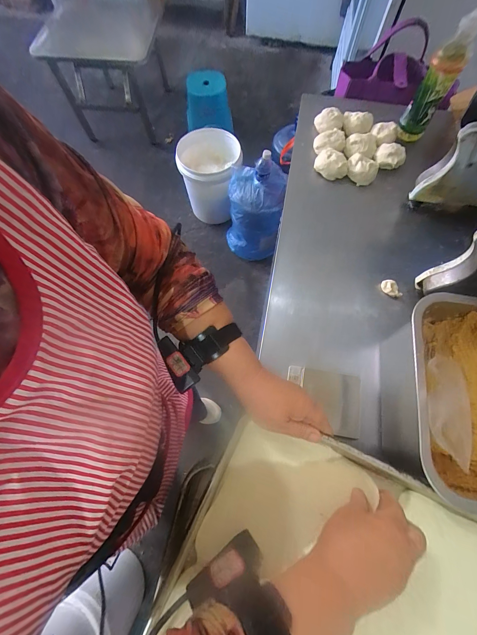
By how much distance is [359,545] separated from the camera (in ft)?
0.797

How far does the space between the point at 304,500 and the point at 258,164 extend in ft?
3.849

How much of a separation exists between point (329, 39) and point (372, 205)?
197.7 centimetres

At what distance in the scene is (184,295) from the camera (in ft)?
1.045

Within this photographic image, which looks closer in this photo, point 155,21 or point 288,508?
point 288,508

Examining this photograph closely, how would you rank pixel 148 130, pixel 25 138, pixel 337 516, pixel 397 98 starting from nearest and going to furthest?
pixel 25 138 → pixel 337 516 → pixel 397 98 → pixel 148 130

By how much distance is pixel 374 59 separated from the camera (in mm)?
900

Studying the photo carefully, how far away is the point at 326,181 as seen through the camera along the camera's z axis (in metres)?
0.655

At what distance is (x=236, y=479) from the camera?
34.0cm

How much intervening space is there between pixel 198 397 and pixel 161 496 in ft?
2.673

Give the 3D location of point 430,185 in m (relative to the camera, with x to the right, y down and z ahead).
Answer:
(0.411, -0.281, 0.578)

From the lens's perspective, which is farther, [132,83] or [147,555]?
[132,83]

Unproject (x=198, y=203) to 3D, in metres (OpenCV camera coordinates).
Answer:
(-0.213, -0.597, 1.440)

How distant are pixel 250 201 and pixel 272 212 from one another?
0.108 metres

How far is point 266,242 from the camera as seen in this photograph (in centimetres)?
133.5

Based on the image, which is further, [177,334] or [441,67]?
[441,67]

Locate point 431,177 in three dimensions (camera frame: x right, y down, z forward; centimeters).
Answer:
(40.6, -29.4, 56.9)

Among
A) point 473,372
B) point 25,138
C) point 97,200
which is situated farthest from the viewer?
point 473,372

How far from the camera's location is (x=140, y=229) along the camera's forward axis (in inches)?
11.23

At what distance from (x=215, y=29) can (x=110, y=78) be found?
2.746ft

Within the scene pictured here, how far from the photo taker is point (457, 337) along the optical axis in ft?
1.374

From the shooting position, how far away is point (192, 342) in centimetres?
33.2

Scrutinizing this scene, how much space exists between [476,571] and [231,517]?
0.274m
